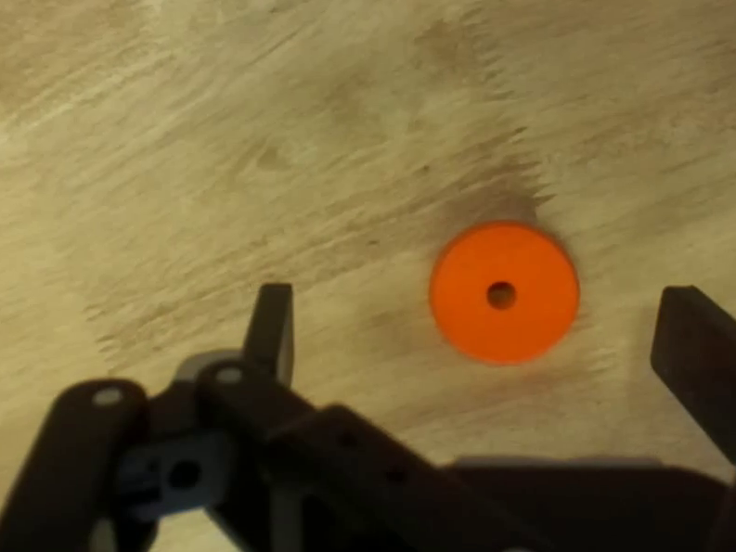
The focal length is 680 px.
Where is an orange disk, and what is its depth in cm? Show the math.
Location: (502, 279)
Edges: (451, 241), (554, 344)
Apparent size = sqrt((554 - 451)^2 + (344 - 241)^2) = 146 px
Actual size ≈ 3.7 cm
Distance = focal length * actual size / apparent size = 680 * 3.7 / 146 = 17.2 cm
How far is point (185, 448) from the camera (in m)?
0.112
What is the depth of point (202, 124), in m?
0.189
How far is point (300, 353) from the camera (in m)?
0.193
